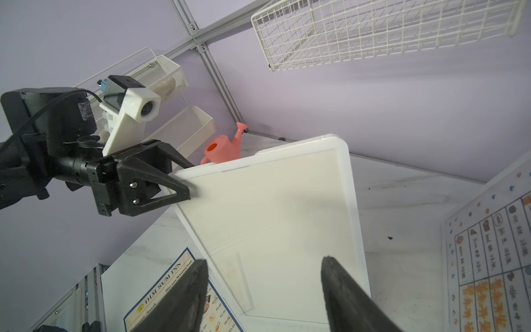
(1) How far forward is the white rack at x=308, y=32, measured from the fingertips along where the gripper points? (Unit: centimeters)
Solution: 37.1 cm
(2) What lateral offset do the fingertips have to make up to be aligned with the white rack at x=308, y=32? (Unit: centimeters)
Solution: Right 8.8 cm
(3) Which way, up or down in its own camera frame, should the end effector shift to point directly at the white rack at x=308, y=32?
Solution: Up
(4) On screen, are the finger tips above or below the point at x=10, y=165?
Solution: Below
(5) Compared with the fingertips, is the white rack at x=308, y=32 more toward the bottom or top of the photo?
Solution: Top
